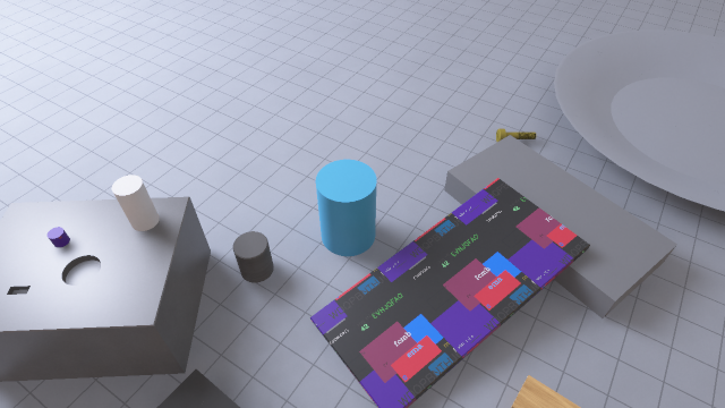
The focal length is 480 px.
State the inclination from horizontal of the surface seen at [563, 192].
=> Approx. 0 deg.
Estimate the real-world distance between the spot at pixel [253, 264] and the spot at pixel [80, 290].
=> Approx. 8.6 cm.
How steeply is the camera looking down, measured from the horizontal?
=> Approx. 47 deg.
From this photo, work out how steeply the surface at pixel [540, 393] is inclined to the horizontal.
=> Approx. 0 deg.
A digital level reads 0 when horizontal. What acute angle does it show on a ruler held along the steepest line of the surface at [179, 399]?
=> Approx. 0 deg.
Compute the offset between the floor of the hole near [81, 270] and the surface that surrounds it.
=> Approx. 0.4 cm.
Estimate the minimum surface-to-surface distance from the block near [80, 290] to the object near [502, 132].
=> Approx. 22.8 cm.
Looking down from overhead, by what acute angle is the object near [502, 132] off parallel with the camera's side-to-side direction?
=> Approx. 0 deg.
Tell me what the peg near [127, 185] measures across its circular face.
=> Approx. 1.4 cm.
